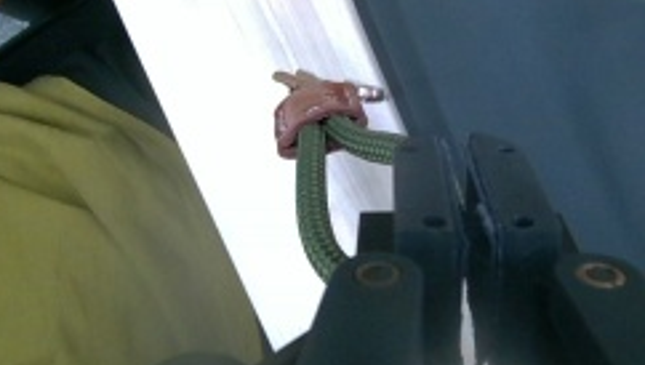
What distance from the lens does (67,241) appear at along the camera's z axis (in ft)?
1.29

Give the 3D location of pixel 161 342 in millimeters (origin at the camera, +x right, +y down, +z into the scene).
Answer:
(-102, 103, 400)

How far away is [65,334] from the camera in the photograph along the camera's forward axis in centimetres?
38.8

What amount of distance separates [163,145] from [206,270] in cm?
9.4

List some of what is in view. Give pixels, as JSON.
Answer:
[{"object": "cord", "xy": [313, 193]}]

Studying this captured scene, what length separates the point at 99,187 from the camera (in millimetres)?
397

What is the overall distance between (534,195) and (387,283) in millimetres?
29

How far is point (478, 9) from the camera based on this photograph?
0.29 m

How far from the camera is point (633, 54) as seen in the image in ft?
0.89

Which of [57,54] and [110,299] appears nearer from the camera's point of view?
[110,299]

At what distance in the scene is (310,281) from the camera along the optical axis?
0.34m

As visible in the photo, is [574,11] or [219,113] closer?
[574,11]

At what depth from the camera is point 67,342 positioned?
0.39m

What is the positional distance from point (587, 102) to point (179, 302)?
11.03 inches

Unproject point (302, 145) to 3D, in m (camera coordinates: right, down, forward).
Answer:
(-0.005, -0.010, 0.162)

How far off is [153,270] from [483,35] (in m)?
0.25

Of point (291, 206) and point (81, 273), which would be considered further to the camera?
point (81, 273)

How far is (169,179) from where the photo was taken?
41.0 centimetres
